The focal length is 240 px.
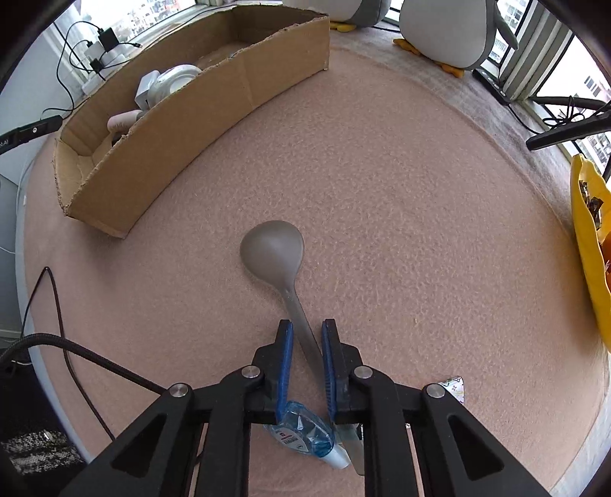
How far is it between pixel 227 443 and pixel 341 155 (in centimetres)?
16.6

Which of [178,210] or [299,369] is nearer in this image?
[299,369]

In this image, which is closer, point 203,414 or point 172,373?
point 203,414

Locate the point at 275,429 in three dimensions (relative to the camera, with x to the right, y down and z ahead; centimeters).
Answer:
(-1.6, 8.3, 9.8)

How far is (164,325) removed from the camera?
0.423ft

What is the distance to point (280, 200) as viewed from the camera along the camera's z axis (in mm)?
143

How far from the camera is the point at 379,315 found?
0.413 feet

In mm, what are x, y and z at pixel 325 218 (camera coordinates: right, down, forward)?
(11, -28, 139)

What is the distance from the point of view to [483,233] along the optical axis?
13.3 centimetres

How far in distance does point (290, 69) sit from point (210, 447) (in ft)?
0.755

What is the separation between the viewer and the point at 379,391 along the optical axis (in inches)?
2.66

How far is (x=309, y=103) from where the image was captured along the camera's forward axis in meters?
0.162

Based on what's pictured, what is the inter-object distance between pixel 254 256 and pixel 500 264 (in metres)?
0.168

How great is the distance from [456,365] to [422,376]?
25 mm

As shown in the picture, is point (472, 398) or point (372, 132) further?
point (372, 132)

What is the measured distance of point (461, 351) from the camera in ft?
0.387

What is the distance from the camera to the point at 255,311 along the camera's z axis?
0.129 m

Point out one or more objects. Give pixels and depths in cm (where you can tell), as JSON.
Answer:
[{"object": "clear blue-capped bottle", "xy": [305, 436]}, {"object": "grey spoon", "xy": [273, 249], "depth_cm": 12.9}]
